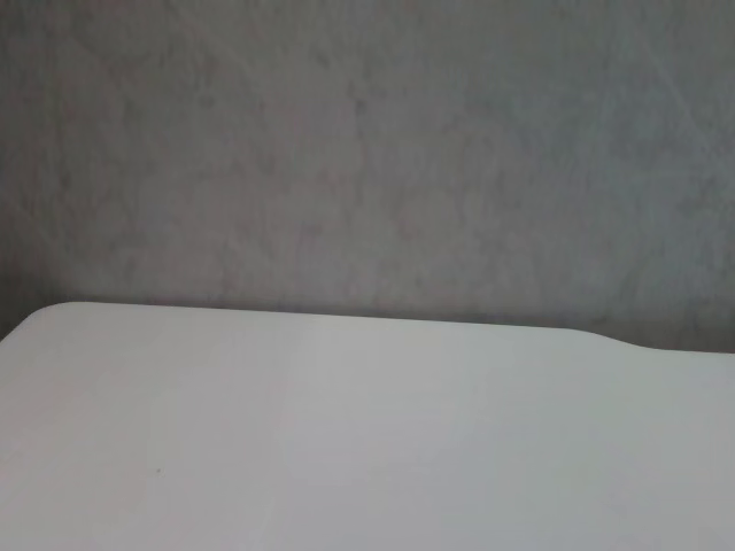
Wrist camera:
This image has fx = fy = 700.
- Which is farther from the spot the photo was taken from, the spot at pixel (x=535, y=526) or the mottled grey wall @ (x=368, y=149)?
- The mottled grey wall @ (x=368, y=149) is further.
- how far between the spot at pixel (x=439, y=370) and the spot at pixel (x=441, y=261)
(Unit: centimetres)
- Around 9.1 cm.
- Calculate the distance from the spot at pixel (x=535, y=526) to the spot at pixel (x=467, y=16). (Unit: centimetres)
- Around 30.8 cm.
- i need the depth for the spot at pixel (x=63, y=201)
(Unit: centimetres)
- Looks like 51.0 cm.
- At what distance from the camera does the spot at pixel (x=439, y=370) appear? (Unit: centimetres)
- About 46.3 cm.
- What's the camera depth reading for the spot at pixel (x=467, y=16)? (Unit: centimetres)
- About 45.0 cm from the camera.
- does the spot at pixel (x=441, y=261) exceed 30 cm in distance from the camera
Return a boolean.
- True
